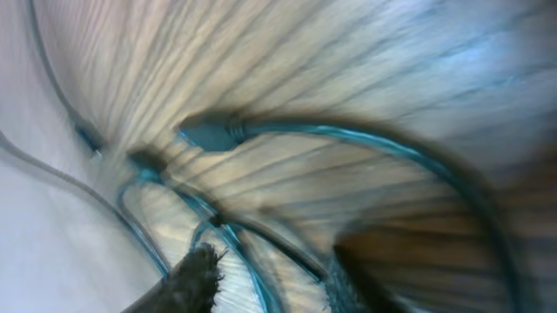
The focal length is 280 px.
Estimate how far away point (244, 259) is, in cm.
14.1
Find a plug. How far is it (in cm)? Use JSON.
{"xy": [210, 130], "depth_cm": 11.2}
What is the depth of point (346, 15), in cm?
6.6
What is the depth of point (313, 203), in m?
0.10
